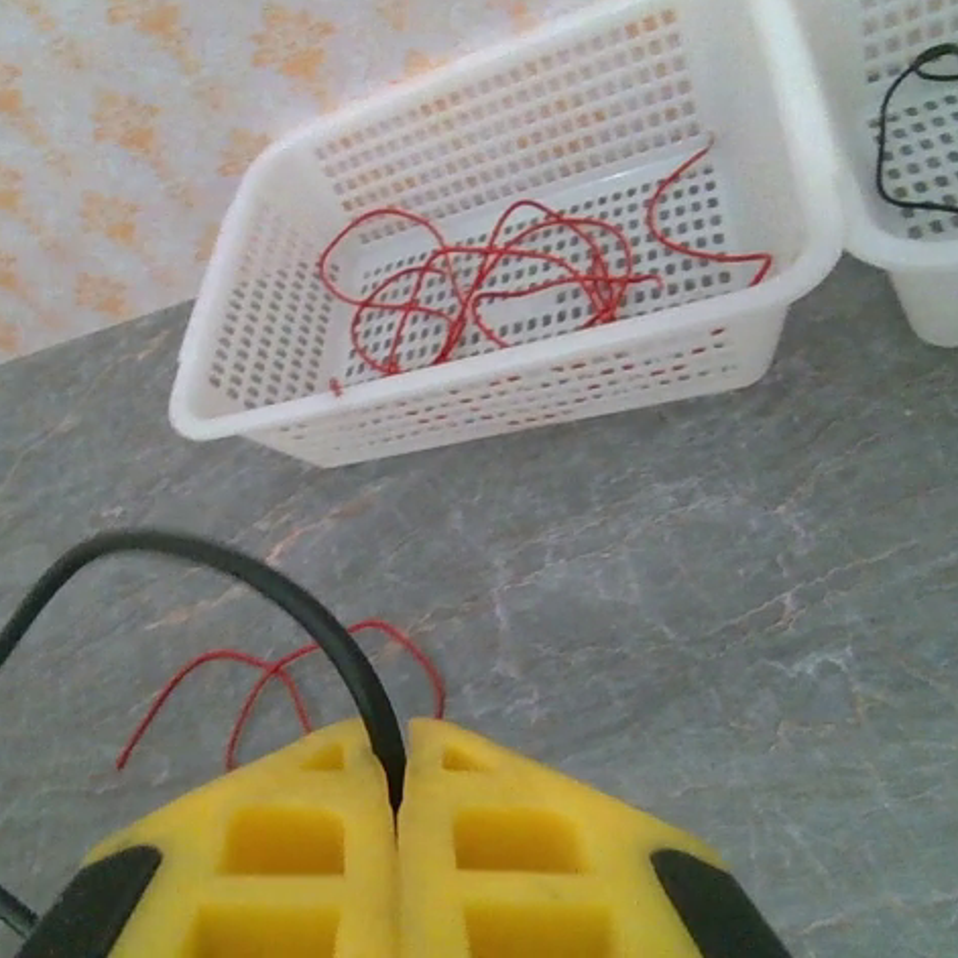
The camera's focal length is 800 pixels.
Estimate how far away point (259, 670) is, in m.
0.46
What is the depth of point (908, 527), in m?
0.35
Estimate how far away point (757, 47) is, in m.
0.40
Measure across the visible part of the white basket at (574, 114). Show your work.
Actual size ≈ 35.5 cm
Edge pixels: (205, 281), (834, 160)
Size in the image = √((834 − 205)² + (281 − 160)²) = 641 px
